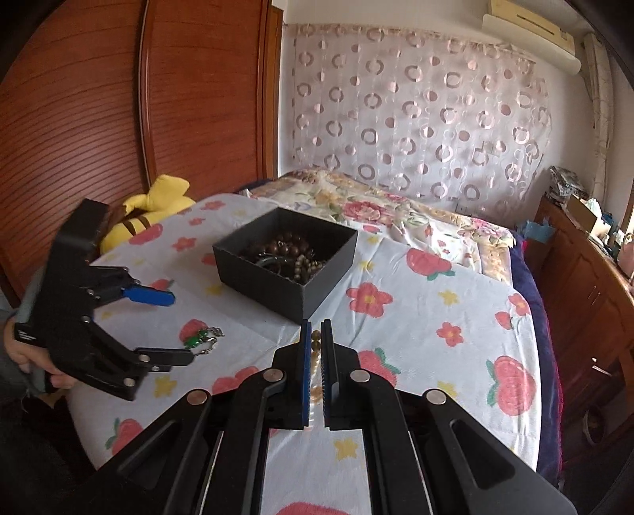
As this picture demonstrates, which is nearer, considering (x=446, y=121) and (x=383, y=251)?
(x=383, y=251)

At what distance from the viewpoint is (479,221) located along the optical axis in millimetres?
1119

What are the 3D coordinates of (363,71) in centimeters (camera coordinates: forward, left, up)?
(150.2, -38.8, 160.2)

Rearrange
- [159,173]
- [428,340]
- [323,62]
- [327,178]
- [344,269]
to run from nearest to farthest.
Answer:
1. [428,340]
2. [344,269]
3. [159,173]
4. [327,178]
5. [323,62]

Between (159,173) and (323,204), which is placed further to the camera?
(323,204)

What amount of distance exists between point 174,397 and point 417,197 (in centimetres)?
214.9

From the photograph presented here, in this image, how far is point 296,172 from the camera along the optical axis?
1414 mm

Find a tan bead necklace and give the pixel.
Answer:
(316, 359)

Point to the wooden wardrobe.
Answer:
(119,99)

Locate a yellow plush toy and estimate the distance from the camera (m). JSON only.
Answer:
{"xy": [155, 210], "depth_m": 0.650}

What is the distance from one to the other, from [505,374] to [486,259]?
2.781 feet

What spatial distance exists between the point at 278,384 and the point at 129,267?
0.378m

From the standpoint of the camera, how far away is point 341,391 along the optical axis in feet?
0.231

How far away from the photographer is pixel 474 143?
56.40 inches

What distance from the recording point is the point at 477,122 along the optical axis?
1.323m

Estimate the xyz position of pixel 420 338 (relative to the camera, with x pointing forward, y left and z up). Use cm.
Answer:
(24.1, -11.4, -7.7)

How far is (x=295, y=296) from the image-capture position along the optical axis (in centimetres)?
22.8

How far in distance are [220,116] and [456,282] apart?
3.812 feet

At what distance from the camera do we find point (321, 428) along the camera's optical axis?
0.165 m

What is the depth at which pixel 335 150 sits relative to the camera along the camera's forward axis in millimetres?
2022
